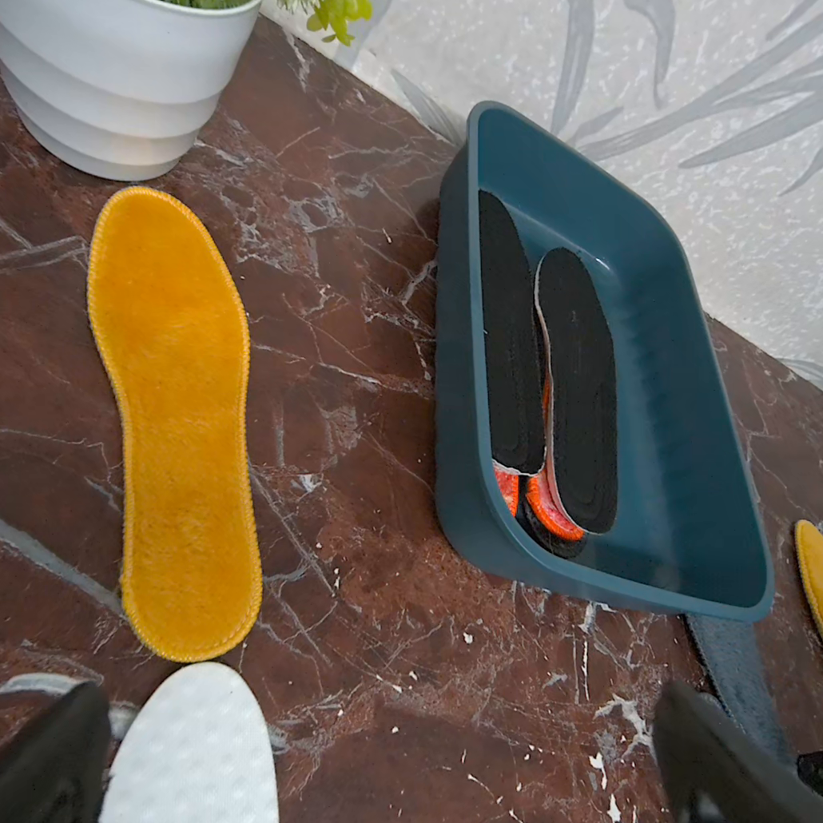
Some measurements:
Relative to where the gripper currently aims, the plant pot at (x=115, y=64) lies 12cm to the left and 11cm up.
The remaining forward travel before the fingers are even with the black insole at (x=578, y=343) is 33cm.
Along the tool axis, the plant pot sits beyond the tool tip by 21cm.
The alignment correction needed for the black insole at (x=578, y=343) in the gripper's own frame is 15cm to the right and 6cm down.
